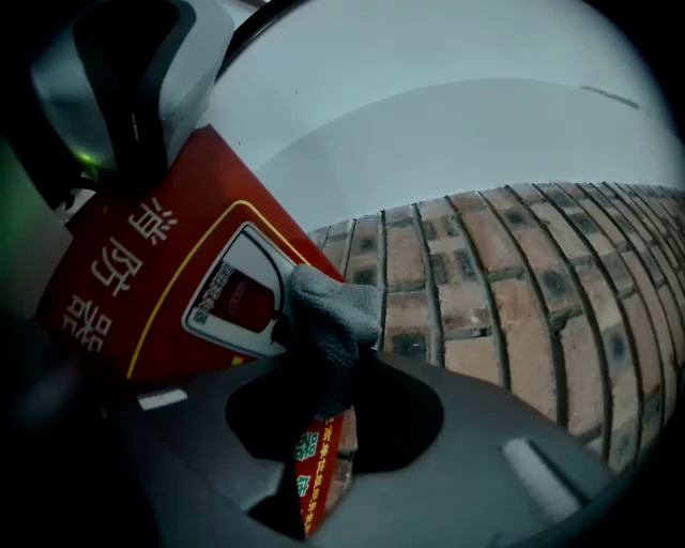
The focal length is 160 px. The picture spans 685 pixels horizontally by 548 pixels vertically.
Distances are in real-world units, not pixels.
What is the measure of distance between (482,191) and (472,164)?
0.050 meters

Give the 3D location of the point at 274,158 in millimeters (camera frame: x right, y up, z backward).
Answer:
(-121, 206, -258)

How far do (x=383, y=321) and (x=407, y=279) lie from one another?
59mm

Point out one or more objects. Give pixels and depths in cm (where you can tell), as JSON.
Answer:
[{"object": "red box", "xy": [150, 289]}, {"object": "grey cloth", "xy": [326, 321], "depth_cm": 9.3}]

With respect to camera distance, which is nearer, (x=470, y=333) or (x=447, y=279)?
(x=470, y=333)

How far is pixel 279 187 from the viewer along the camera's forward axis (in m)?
0.300

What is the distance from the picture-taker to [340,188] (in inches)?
11.31

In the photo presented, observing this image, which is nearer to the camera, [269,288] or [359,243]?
[269,288]

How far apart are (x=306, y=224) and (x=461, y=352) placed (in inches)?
14.22

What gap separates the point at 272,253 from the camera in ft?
0.296

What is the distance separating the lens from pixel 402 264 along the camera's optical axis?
8.09 inches

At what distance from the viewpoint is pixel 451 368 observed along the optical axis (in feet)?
0.372

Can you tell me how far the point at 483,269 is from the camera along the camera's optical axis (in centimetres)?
14.8

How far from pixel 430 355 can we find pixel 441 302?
0.057m

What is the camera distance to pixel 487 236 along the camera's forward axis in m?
0.166

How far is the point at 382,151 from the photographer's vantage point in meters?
0.226

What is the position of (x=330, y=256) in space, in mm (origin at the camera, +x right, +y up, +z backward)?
(-17, 22, -288)

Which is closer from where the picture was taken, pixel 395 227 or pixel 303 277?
pixel 303 277
